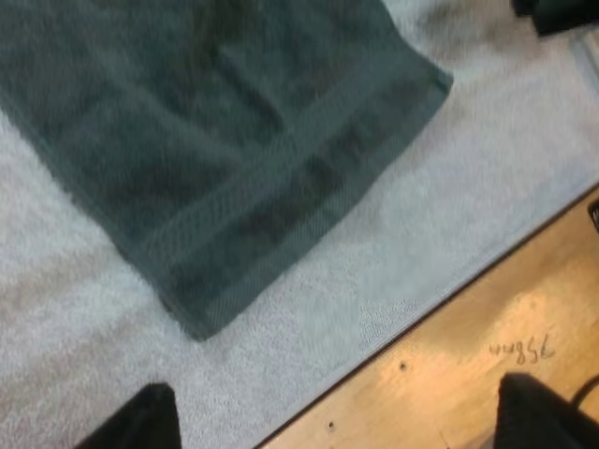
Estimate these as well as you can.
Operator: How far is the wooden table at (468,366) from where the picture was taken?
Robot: 43 cm
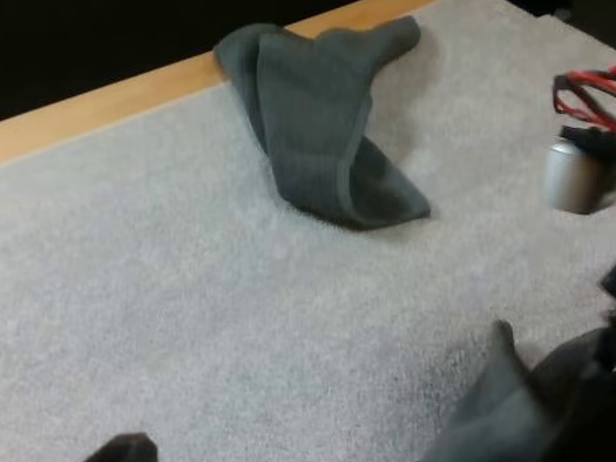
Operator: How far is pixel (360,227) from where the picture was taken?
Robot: 59 cm
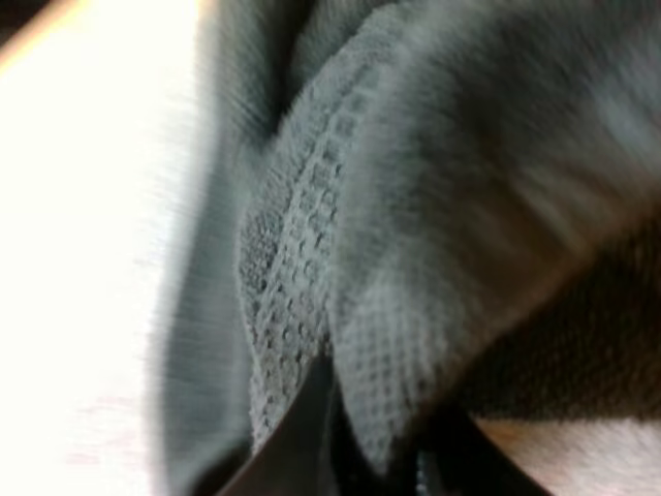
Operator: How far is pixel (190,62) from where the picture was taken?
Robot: 28 cm
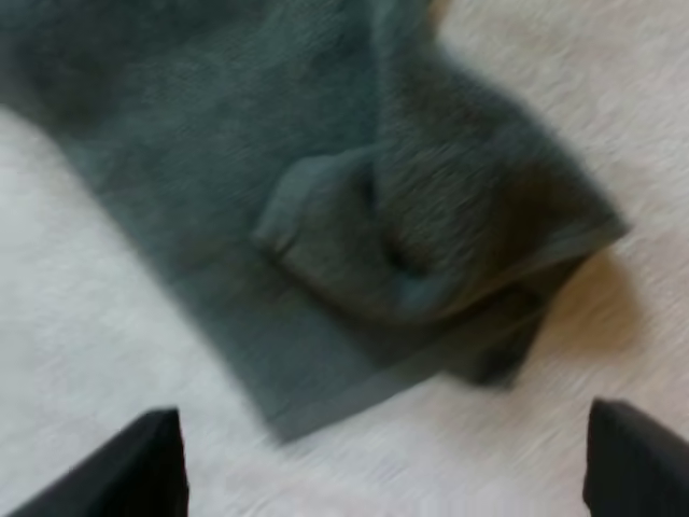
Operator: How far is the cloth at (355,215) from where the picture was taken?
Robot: 25 cm
